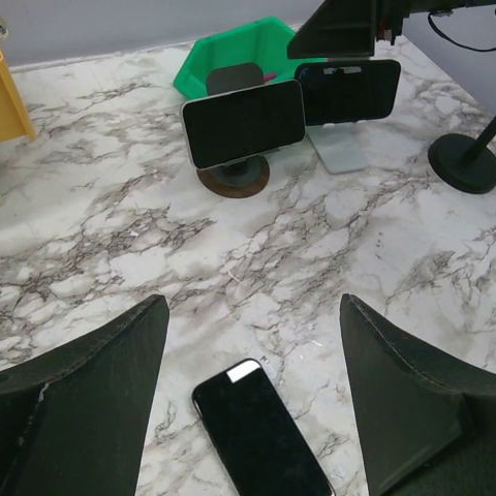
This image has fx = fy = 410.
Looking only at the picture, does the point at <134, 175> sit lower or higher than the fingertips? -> higher
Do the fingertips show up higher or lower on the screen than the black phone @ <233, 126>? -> lower
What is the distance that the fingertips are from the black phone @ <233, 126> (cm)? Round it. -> 32
